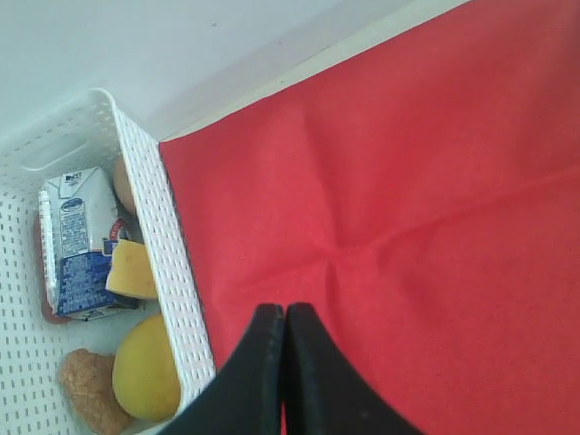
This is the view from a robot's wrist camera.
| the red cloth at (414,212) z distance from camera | 30.9 cm. |
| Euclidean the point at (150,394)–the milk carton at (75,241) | 11.8 cm. |
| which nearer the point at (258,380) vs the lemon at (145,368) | The point at (258,380). |
